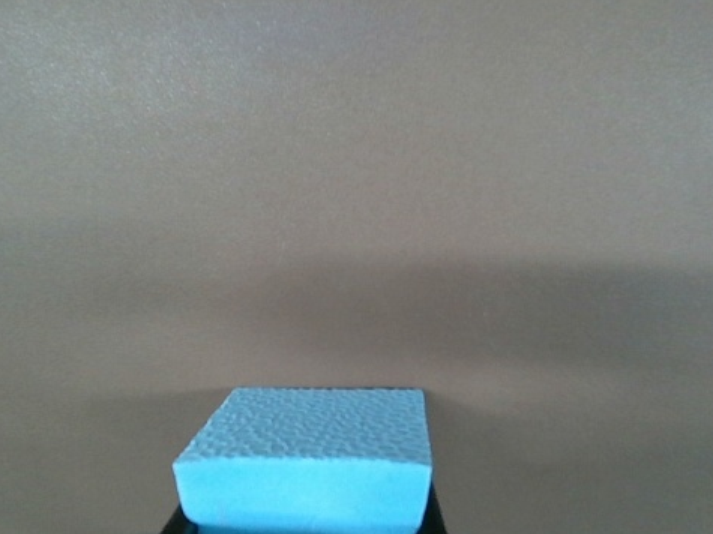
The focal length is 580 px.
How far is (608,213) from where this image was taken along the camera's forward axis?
176 mm

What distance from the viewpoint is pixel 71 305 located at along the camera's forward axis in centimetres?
17.9

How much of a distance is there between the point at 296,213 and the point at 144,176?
4.6 cm

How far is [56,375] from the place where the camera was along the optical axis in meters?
0.18

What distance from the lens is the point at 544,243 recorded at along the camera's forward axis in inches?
6.96

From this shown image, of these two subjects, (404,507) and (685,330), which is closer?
(404,507)

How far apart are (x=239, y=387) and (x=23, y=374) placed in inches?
2.73

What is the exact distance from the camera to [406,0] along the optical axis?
0.17m

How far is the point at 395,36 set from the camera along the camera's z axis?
169 mm

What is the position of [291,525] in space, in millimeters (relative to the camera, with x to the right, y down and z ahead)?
(-15, 61, 133)

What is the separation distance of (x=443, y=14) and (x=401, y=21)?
0.040 ft

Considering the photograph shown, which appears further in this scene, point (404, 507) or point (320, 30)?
point (320, 30)

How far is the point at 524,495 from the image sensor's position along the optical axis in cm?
18.8

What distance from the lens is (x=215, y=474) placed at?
0.429ft

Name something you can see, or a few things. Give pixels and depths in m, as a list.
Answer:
- blue block (308, 506): 0.133 m

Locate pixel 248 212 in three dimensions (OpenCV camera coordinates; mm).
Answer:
(-32, -16, 176)

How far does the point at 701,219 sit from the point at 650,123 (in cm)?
3.3
